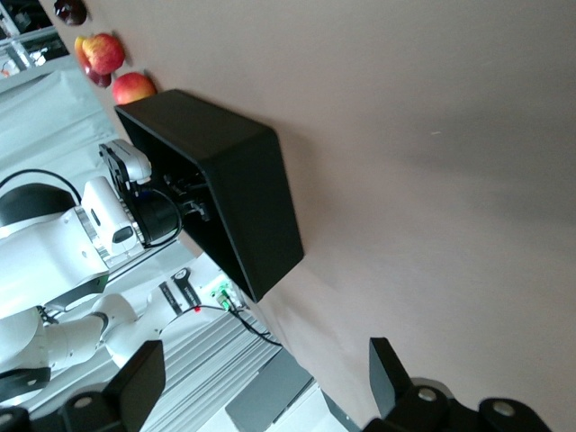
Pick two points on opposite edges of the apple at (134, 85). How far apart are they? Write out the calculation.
True size ≈ 7.2 cm
Endpoints: (113, 93), (150, 80)
Size in the image = √((150 - 113)² + (93 - 80)²) = 39 px
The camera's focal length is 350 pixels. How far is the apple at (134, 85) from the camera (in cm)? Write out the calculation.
Distance = focal length · true size / size in the image = 350 · 7.2 / 39 = 64.6 cm
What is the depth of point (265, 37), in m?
0.338
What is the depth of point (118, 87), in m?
0.636
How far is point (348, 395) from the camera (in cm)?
75.5
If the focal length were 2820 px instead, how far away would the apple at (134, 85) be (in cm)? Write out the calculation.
Distance = focal length · true size / size in the image = 2820 · 7.2 / 39 = 520.6 cm
